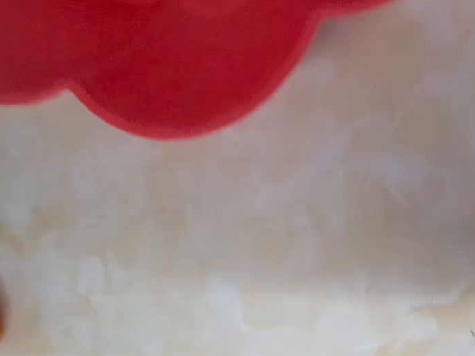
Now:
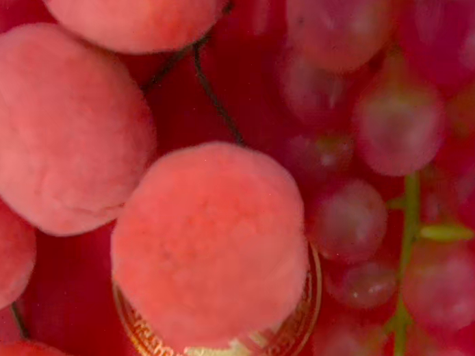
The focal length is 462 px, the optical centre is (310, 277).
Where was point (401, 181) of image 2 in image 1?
out of view
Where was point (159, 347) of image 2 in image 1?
out of view
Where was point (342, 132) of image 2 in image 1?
out of view
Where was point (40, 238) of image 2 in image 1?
out of view
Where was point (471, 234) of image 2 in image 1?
out of view
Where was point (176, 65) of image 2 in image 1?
out of view
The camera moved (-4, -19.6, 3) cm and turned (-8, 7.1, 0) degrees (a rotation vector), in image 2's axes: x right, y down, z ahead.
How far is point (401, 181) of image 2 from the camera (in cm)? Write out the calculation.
In image 1: out of view, so can't triangulate
Depth ≈ 10.1 cm
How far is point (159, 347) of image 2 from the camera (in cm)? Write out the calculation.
In image 1: out of view, so can't triangulate
Depth ≈ 13.4 cm
